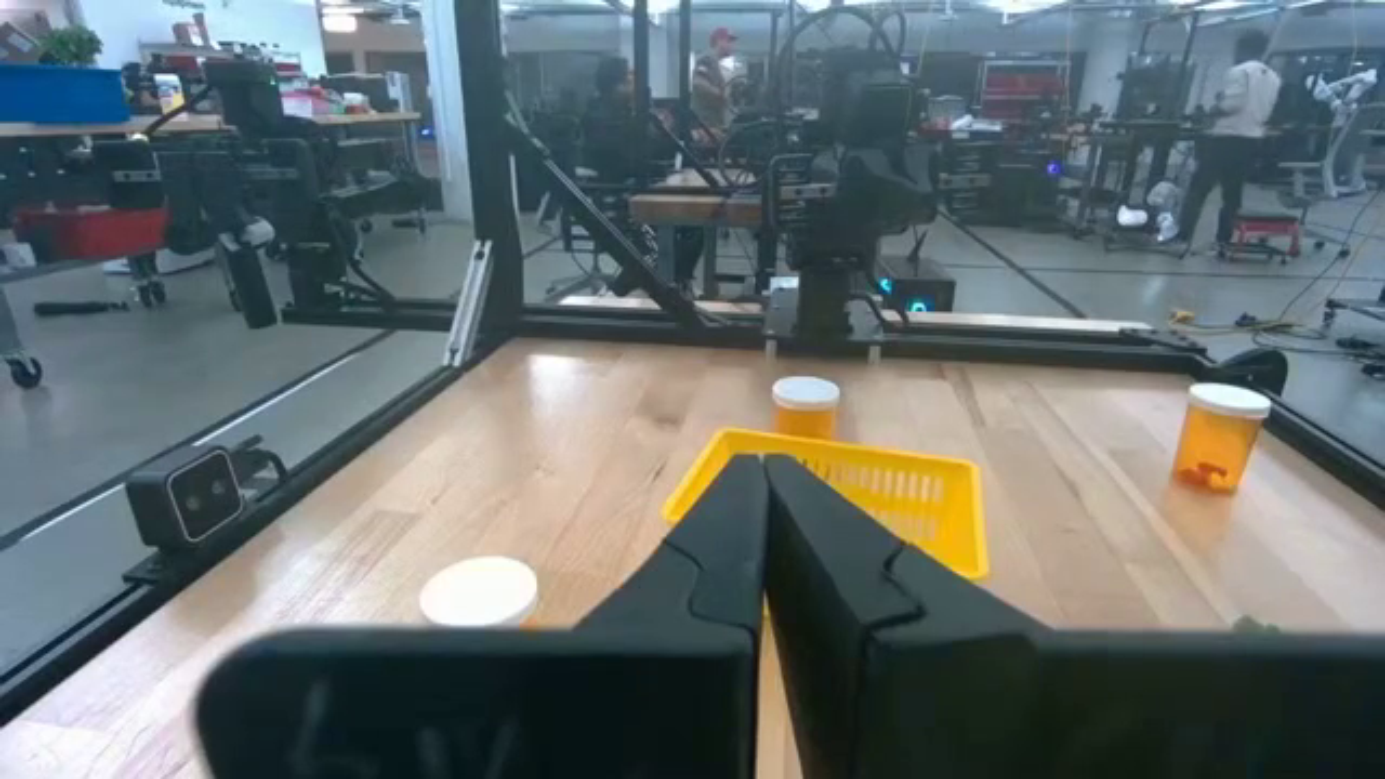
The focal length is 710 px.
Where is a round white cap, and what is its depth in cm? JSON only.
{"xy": [479, 593], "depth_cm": 27.8}
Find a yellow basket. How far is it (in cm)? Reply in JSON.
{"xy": [916, 490], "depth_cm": 40.0}
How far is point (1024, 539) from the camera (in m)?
0.432
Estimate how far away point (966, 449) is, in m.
0.545
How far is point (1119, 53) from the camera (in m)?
3.871
